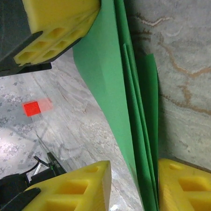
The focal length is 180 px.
(1) The folded layers at pixel (107, 80): left or right of the hand?
Solution: Left
(2) The small red block at pixel (32, 108): left or right of the hand?
Solution: Left
(3) Going 20 centimetres along the direction the fingers point: short of the small red block at pixel (32, 108) still? Reply YES or NO.
Solution: YES
(4) In the picture from the camera on the wrist, what's the up/down difference between the folded layers at pixel (107, 80) and the gripper's direction line?
Solution: Up by 3.6 centimetres
